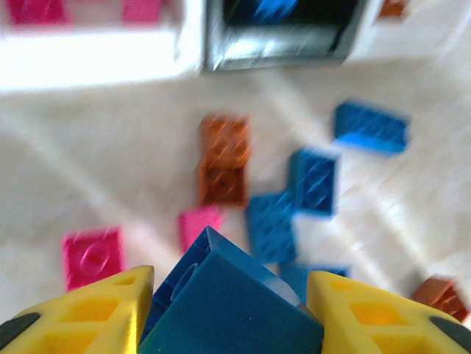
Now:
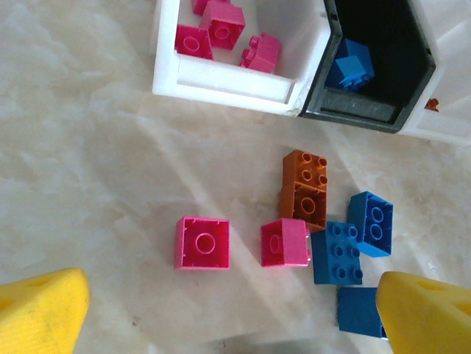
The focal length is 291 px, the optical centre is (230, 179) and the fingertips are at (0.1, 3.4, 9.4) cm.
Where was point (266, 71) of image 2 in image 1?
[147, 18]
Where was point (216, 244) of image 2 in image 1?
[108, 258]
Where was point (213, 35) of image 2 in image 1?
out of view
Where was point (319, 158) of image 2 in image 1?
[235, 122]
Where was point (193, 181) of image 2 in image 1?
[85, 181]
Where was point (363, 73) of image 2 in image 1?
out of view
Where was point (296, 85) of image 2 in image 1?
[183, 31]
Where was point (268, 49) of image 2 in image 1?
out of view
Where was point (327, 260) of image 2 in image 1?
[255, 240]
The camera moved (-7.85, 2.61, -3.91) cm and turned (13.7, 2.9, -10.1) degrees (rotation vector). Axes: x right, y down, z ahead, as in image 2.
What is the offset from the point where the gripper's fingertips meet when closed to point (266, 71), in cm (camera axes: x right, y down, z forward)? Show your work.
Same point in image 1: (147, 18)
Lens distortion: small
Without the rotation = (147, 18) rotated by (-13.7, -2.9, 10.1) degrees = (161, 86)
Parallax in x = 161 - 266 = -105 px
Pixels from centre = 161 - 230 = -69 px
Depth = (focal length * move right - pixels from centre * move ahead) / parallax = (291 * (-7.85) - (-69) * (-3.91)) / (-105) = (-2284.35 - 269.79) / (-105) = -2554.14 / (-105) = 24.3 cm
Right of the camera = (x - centre x) * depth / focal length = (266 - 230) * 24.3 / 291 = 3.0 cm
Down from the camera = (y - centre y) * depth / focal length = (71 - 179) * 24.3 / 291 = -9.0 cm
From the fingertips = (right, down, depth) - fingertips = (3.0, -9.0, 24.3) - (0.1, 3.4, 9.4) = (2.9, -12.4, 14.9) cm
Would closing now pinch that exact spot? no
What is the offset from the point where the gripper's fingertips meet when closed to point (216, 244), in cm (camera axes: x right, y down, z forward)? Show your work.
Same point in image 1: (108, 258)
Lens distortion: small
Without the rotation = (108, 258) rotated by (-13.7, -2.9, 10.1) degrees = (58, 314)
Parallax in x = 58 - 216 = -158 px
Pixels from centre = 58 - 230 = -172 px
Depth = (focal length * move right - pixels from centre * move ahead) / parallax = (291 * (-7.85) - (-172) * (-3.91)) / (-158) = (-2284.35 - 672.52) / (-158) = -2956.87 / (-158) = 18.7 cm
Right of the camera = (x - centre x) * depth / focal length = (216 - 230) * 18.7 / 291 = -0.9 cm
Down from the camera = (y - centre y) * depth / focal length = (244 - 179) * 18.7 / 291 = 4.2 cm
From the fingertips = (right, down, depth) - fingertips = (-0.9, 4.2, 18.7) - (0.1, 3.4, 9.4) = (-1.0, 0.8, 9.3) cm
Would closing now pinch that exact spot? no
